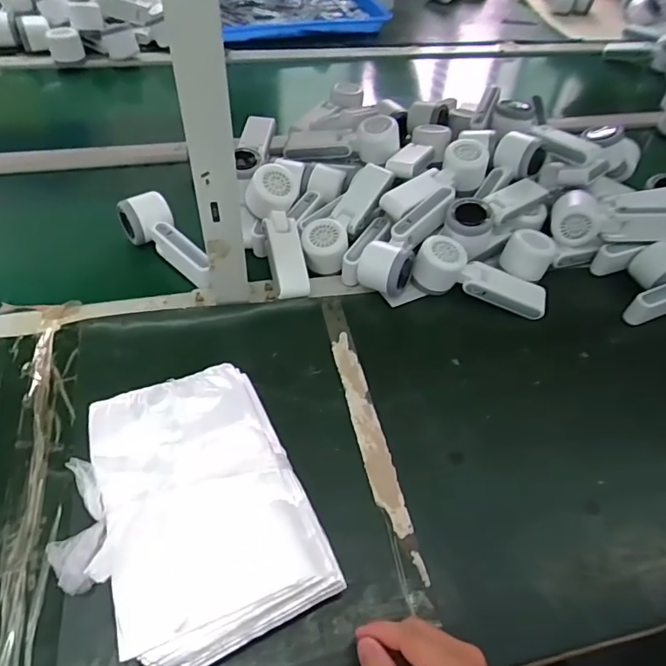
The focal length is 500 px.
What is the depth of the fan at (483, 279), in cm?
62.6
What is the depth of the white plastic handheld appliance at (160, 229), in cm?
63.1
